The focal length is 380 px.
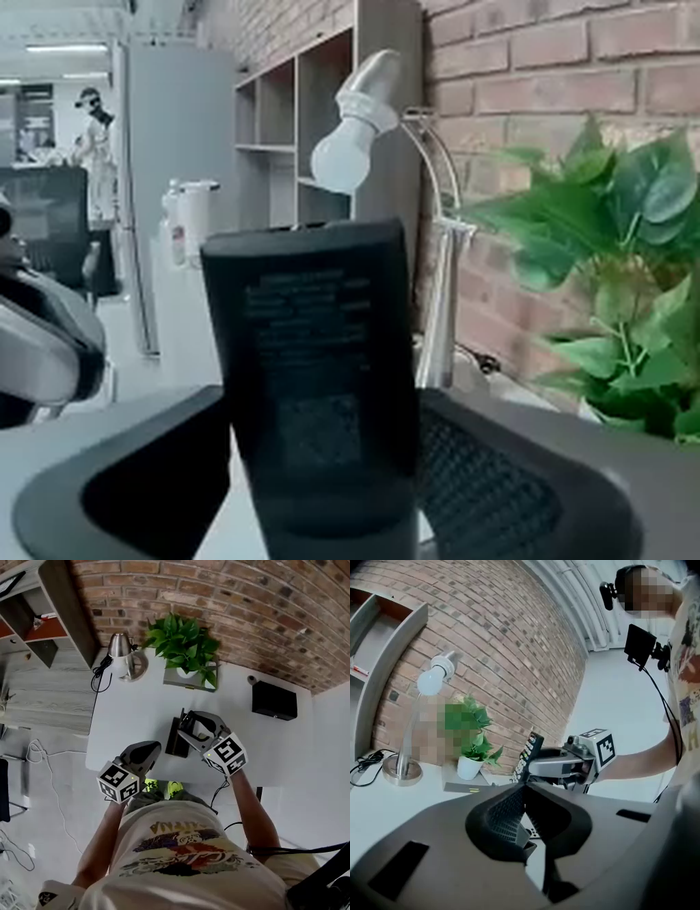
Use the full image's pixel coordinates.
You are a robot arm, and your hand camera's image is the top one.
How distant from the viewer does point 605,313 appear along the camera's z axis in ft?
0.898

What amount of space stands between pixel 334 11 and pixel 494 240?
2.369 ft

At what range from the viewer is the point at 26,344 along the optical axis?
0.373 ft

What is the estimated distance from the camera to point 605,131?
36.2cm

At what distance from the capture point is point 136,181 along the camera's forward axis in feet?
4.785

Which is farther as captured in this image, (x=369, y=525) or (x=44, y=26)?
(x=44, y=26)

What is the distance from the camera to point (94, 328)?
6.00 inches

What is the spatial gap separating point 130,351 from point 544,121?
207.5cm

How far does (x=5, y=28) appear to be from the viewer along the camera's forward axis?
2541mm

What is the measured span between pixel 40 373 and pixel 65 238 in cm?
166.9

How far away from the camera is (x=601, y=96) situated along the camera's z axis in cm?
35.5

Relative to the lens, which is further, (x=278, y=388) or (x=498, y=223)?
(x=498, y=223)

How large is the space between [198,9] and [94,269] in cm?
305.7

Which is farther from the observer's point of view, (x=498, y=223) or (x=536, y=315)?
(x=536, y=315)

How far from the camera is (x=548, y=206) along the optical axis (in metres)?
0.252

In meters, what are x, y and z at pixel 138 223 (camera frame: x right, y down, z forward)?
(-0.932, -0.226, 1.522)

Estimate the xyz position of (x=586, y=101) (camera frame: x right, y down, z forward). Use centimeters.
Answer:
(27.7, -19.5, 37.2)
